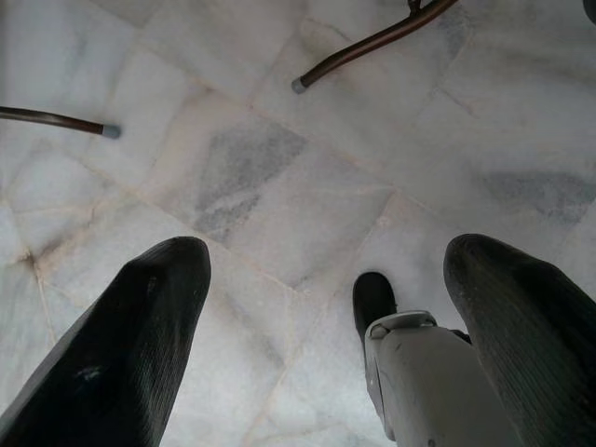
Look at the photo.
[request] What is the direct line distance between the pale tiled floor at x=278, y=168 and the point at x=196, y=244, in metres?
[reply] 0.609 metres
[request] How far back from the lens is the pale tiled floor at x=278, y=168, in metres?
[reply] 0.697 metres
[request] Need depth of the point at x=189, y=152 from the camera. Measure in metres.
[reply] 0.724 metres
[request] What's the 3D distance the point at x=244, y=220 to the point at x=189, y=152, in metres?
[reply] 0.173 metres
[request] In terms of distance from the camera, does the point at x=196, y=244 exceed the point at x=208, y=217? Return a boolean.
[reply] false
[request] Tell me the distance between the camera and the point at x=71, y=223. Measure in metres.
[reply] 0.747 metres
[request] Estimate the real-world distance between the point at x=208, y=217 and the point at x=71, y=223. Measure in metres.
[reply] 0.286 metres
[request] please estimate depth for the point at x=394, y=130
Measure in metres.
[reply] 0.672 metres
